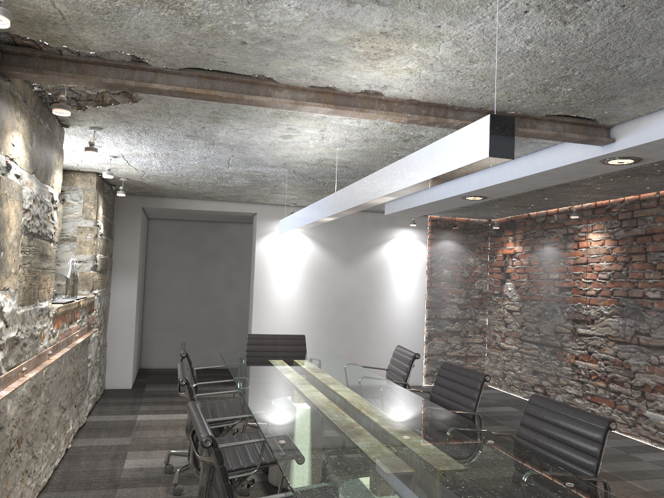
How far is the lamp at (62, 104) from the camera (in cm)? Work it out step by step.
Endpoints: (65, 85), (71, 114)
True span ≈ 12.9 cm
Apparent span = √((71 - 65)² + (114 - 85)²) = 30 px
Focal length ≈ 580 px
Depth = focal length × true span / apparent span = 580 × 12.9 / 30 = 249.4 cm
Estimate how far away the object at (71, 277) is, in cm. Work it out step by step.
Endpoints: (73, 258), (71, 297)
True span ≈ 29.6 cm
Apparent span = √((73 - 71)² + (297 - 258)²) = 39 px
Depth = focal length × true span / apparent span = 580 × 29.6 / 39 = 440.2 cm
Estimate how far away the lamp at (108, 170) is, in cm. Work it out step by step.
Endpoints: (111, 155), (107, 179)
True span ≈ 18.3 cm
Apparent span = √((111 - 107)² + (179 - 155)²) = 24 px
Depth = focal length × true span / apparent span = 580 × 18.3 / 24 = 442.2 cm
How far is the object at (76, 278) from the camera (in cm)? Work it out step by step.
Endpoints: (75, 259), (75, 296)
True span ≈ 28.9 cm
Apparent span = 296 - 259 = 37 px
Depth = focal length × true span / apparent span = 580 × 28.9 / 37 = 453.0 cm
